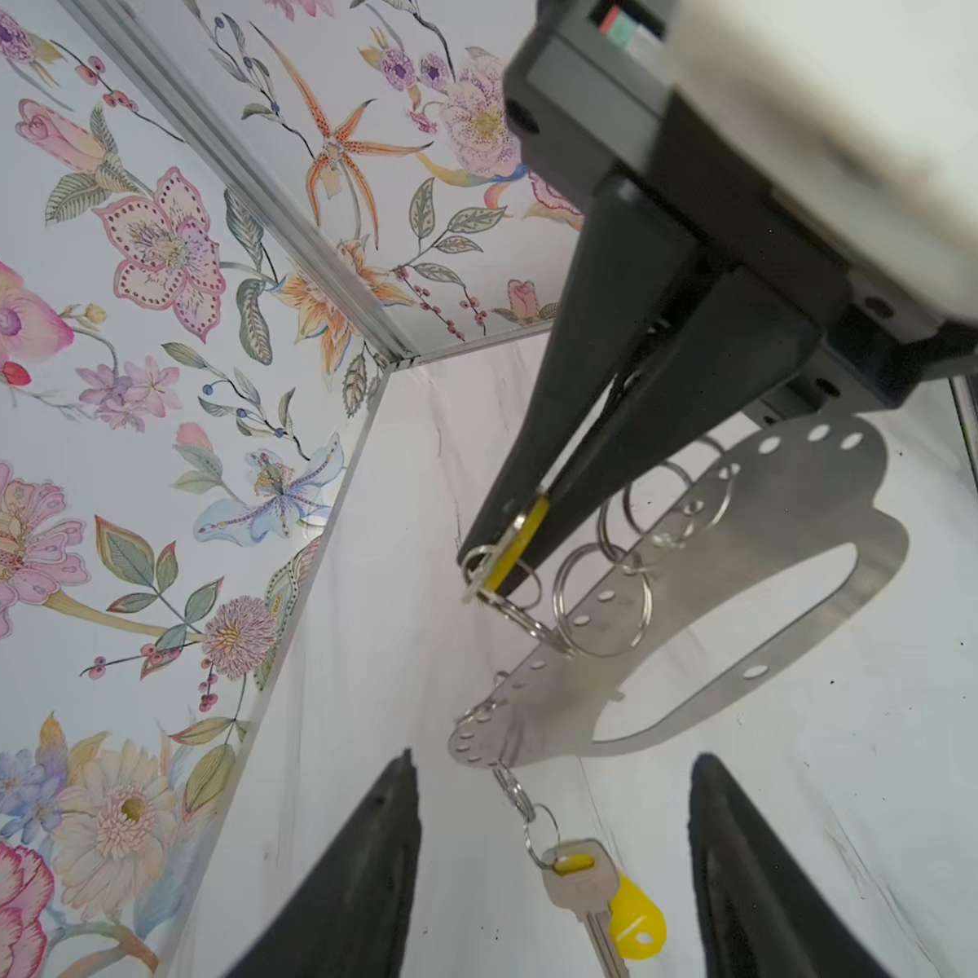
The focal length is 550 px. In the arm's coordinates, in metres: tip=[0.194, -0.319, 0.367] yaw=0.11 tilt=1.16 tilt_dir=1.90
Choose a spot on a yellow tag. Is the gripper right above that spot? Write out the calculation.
Yellow tag: at (530, 524)
Going straight down, the gripper lands at: (794, 879)
Offset right in the image ≈ 0.003 m
Offset up in the image ≈ 0.043 m
Image right, in the arm's axes = (cos(yaw), sin(yaw)) = (cos(0.11), sin(0.11)) = (0.994, 0.110)
Image up, in the arm's axes = (-sin(yaw), cos(yaw)) = (-0.110, 0.994)
Move = offset right · image right + offset up · image up = 0.003 · (0.994, 0.110) + 0.043 · (-0.110, 0.994) = (-0.002, 0.043) m
Goal = tip + move = (0.194, -0.319) + (-0.002, 0.043) = (0.192, -0.276) m
Length of the move = √((-0.002)² + 0.043²) = 0.043 m
Lined up (within 0.02 m)? 0.043 ≥ 0.02, so no
